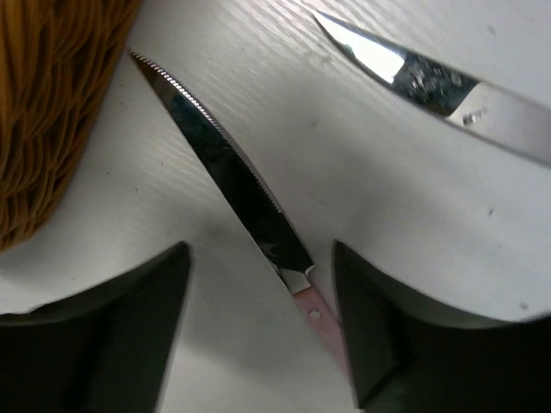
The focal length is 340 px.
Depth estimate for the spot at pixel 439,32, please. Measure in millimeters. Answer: 116 millimeters
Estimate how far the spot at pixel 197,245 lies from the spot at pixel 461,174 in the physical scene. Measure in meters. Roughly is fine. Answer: 0.12 meters
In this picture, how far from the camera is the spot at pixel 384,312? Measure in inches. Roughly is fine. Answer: 3 inches
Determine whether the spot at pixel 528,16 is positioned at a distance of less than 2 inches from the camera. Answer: no
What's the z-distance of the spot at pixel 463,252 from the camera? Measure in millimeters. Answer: 145 millimeters
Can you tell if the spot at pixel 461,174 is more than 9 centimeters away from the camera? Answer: yes
